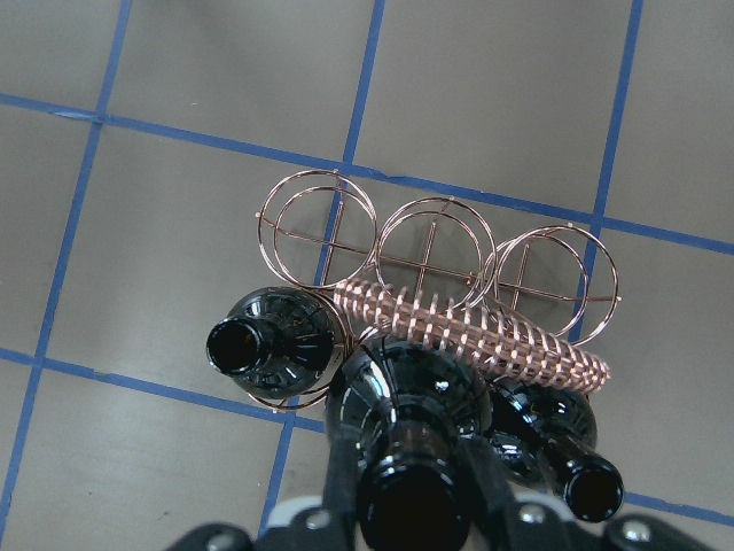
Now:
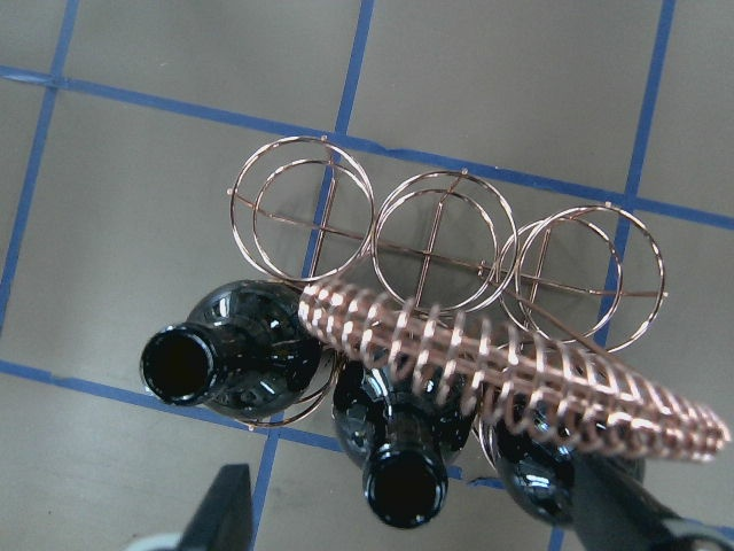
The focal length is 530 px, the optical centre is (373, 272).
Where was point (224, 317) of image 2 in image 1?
[257, 315]
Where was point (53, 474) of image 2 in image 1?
[94, 459]
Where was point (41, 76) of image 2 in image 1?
[88, 113]
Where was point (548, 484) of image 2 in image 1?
[517, 451]
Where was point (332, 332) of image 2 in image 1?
[356, 311]
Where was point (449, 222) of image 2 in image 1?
[441, 238]
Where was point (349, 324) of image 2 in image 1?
[366, 306]
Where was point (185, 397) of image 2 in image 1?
[241, 369]
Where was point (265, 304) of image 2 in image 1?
[289, 305]
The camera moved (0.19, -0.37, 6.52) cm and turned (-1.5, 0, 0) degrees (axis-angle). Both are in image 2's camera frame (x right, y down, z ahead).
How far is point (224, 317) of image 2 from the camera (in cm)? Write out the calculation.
Match in image 1: (257, 315)
Lens distortion: small
Corrected for the turn = (257, 315) rotated by (1.5, 0, 0) degrees = (257, 301)
Parallax in x = 257 - 224 = 33 px
Pixels from centre = 257 - 373 = -116 px
Depth = (focal length · move right - pixels from centre · move ahead) / parallax = (530 · 0.19 - (-116) · 6.52) / 33 = (100.7 - (-756.32)) / 33 = 857.02 / 33 = 26.0 cm
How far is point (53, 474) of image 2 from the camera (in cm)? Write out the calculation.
Match in image 1: (94, 459)
Lens distortion: small
Corrected for the turn = (94, 459) rotated by (1.5, 0, 0) degrees = (96, 444)
Parallax in x = 96 - 53 = 43 px
Pixels from centre = 96 - 373 = -277 px
Depth = (focal length · move right - pixels from centre · move ahead) / parallax = (530 · 0.19 - (-277) · 6.52) / 43 = (100.7 - (-1806.04)) / 43 = 1906.74 / 43 = 44.3 cm
